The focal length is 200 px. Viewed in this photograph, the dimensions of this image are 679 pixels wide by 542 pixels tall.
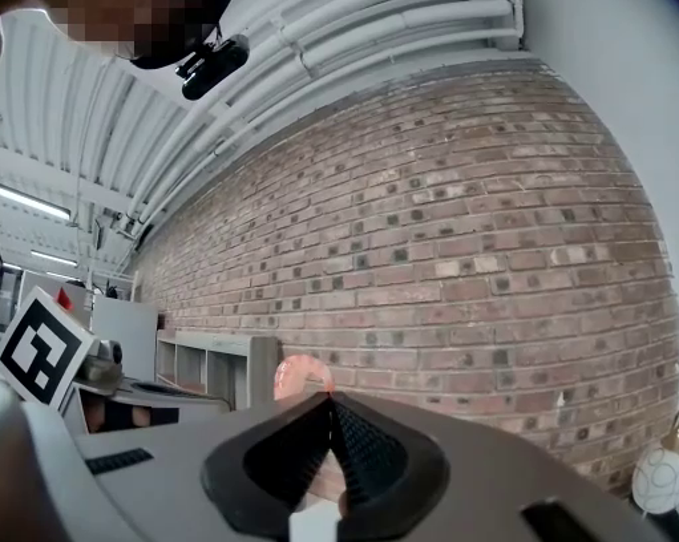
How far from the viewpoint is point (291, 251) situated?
75.0cm

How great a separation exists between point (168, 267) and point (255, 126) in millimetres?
1296

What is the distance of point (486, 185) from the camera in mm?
502

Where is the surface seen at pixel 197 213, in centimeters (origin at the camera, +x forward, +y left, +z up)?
(130.2, 106.1, 46.1)

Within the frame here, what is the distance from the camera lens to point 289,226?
79.4 centimetres

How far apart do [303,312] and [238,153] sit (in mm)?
1279

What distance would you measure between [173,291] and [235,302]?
84.4cm

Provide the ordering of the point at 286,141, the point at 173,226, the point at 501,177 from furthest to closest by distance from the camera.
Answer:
the point at 173,226
the point at 286,141
the point at 501,177

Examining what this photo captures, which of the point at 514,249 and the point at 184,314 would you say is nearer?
the point at 514,249

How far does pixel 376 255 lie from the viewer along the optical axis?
1.952ft

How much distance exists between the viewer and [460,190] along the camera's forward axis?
21.03 inches

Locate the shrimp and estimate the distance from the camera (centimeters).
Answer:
(299, 379), 11.1 centimeters

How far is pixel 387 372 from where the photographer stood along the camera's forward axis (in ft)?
1.60

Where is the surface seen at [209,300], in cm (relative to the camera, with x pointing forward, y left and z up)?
(93.7, 69.3, -14.7)

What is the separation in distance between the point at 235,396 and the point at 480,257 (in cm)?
98.3

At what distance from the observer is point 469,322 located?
0.44m

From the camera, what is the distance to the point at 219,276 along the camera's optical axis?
0.94 m

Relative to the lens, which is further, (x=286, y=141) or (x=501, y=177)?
(x=286, y=141)
